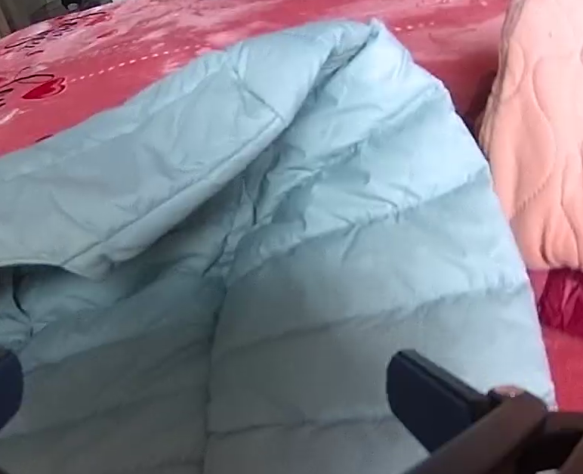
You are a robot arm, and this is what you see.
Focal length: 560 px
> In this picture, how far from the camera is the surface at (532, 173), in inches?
9.4 inches
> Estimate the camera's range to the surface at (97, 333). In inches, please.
11.5 inches
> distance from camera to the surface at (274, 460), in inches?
9.0 inches
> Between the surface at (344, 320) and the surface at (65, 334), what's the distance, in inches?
6.1 inches
